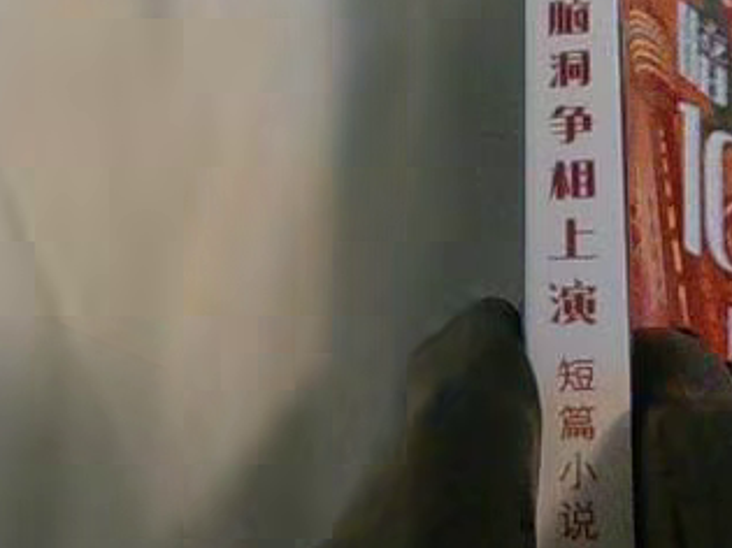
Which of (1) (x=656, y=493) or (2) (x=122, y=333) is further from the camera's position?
(2) (x=122, y=333)

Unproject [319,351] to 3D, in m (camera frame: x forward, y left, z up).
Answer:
(0.127, 0.006, -0.010)

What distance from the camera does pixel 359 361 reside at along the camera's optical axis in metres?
0.13

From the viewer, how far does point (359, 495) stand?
0.07 m

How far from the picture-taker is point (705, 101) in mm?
139

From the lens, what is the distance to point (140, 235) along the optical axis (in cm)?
12.3

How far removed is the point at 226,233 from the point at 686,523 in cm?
7.9

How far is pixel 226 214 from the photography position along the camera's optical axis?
0.13 m

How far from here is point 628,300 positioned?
85 mm

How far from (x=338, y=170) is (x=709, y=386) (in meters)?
0.07

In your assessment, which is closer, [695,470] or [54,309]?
[695,470]

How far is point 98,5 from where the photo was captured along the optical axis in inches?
5.11

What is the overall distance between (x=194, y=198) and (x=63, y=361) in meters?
0.03

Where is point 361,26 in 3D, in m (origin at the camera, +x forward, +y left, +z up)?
(0.144, 0.000, 0.038)

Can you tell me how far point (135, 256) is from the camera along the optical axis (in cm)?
12.2

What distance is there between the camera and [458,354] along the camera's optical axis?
0.09 m

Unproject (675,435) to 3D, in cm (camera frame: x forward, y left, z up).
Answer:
(7.1, -2.4, -1.3)

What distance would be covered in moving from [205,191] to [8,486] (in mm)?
43

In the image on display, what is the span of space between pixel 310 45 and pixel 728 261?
70 mm

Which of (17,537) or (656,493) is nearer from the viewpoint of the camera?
(656,493)

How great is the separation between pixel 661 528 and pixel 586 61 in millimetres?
49
